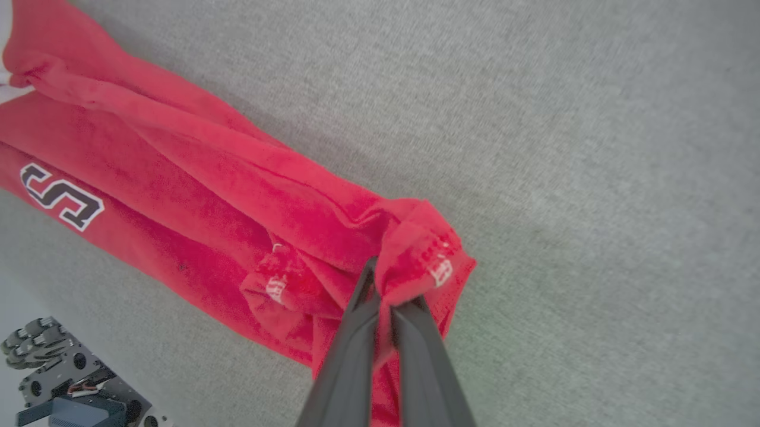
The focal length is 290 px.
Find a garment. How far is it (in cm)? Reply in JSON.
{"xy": [135, 158], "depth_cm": 15.8}
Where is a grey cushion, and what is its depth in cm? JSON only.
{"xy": [555, 114], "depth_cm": 14.6}
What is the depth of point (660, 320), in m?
0.137
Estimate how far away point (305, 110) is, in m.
0.157
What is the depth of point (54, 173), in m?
0.164
